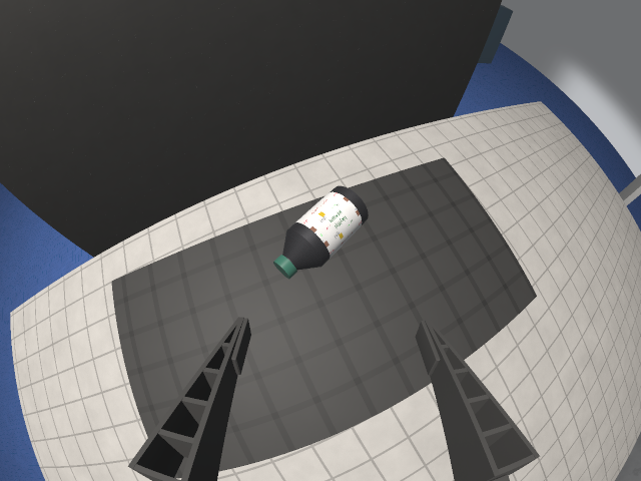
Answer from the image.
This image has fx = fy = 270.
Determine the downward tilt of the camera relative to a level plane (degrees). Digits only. 64
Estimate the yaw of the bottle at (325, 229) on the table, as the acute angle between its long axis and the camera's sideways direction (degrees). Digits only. 48
